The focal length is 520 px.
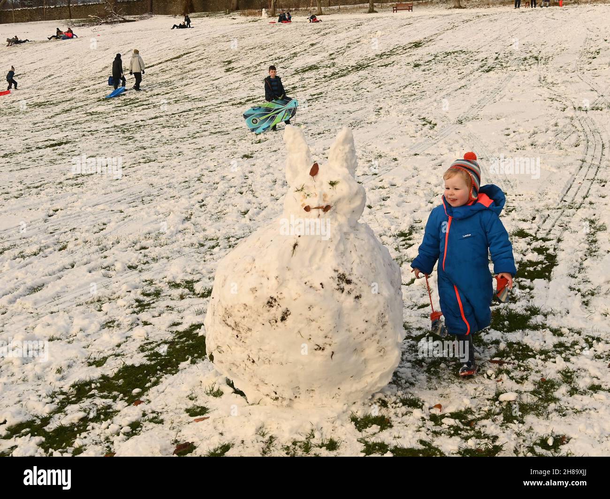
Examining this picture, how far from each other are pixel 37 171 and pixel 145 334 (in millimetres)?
8878

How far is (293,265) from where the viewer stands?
3590 mm

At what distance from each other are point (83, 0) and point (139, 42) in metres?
51.0

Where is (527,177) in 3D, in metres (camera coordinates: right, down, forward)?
(3.98, -1.28, 9.25)

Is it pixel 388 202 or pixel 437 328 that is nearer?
pixel 437 328

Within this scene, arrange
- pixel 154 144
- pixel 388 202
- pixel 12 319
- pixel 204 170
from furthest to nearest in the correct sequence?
pixel 154 144, pixel 204 170, pixel 388 202, pixel 12 319

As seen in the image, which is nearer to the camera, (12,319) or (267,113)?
(12,319)

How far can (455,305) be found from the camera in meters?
4.31

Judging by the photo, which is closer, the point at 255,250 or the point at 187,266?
the point at 255,250

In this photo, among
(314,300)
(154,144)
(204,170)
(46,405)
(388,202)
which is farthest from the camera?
(154,144)

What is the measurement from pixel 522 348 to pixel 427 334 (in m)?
0.87

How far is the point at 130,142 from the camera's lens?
585 inches

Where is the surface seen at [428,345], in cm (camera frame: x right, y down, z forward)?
(117, 91, 491)

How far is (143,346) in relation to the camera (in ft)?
17.7

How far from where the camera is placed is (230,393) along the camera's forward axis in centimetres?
441

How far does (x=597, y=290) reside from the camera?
5.70m

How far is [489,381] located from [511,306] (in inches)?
57.3

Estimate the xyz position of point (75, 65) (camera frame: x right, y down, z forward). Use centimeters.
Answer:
(-1367, -1096, 3083)

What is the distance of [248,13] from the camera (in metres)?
45.0

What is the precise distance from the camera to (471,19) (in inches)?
1102

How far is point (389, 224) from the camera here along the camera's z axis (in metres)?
7.96

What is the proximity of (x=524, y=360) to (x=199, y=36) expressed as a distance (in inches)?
1350

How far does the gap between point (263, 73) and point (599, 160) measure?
16.5 metres
